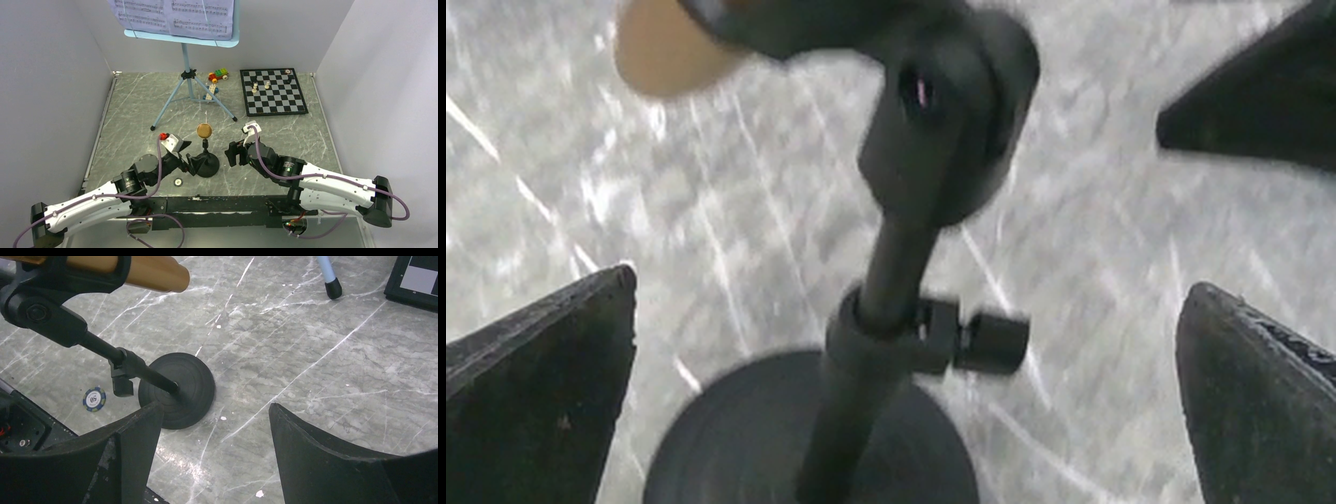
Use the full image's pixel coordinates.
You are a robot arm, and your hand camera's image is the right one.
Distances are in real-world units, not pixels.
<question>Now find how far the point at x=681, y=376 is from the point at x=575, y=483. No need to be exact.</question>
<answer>roughly 0.23 meters</answer>
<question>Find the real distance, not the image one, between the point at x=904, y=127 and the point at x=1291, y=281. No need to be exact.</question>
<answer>roughly 0.33 meters</answer>
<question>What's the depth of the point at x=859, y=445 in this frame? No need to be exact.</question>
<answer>roughly 0.27 meters</answer>
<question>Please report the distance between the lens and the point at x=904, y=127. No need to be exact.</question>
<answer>roughly 0.15 meters</answer>
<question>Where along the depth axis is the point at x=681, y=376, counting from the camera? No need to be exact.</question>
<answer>roughly 0.35 meters</answer>
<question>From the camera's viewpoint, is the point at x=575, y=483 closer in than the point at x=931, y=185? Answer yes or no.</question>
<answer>yes</answer>
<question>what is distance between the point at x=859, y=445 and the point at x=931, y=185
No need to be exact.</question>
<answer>roughly 0.13 meters</answer>
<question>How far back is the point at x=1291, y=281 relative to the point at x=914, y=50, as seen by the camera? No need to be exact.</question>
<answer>roughly 0.28 meters</answer>
